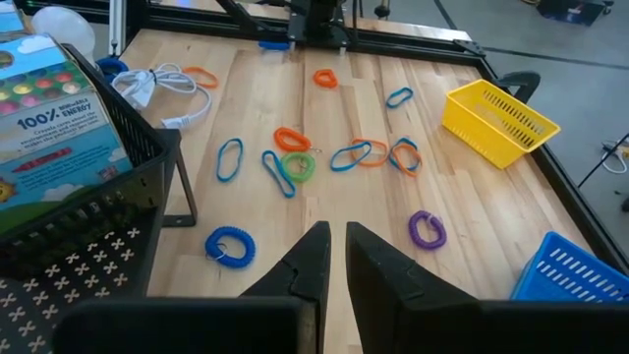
**Question:** Along the gripper's pointing direction, how far is the fingertip plane from the green coil at pixel column 298, row 176? No need to be exact.
**Answer:** Approx. 310 millimeters

**Question:** how much do we shift the wrist sideways to center the fingers on the green coil at pixel column 298, row 176
No need to be exact.
**Answer:** 30 millimeters to the left

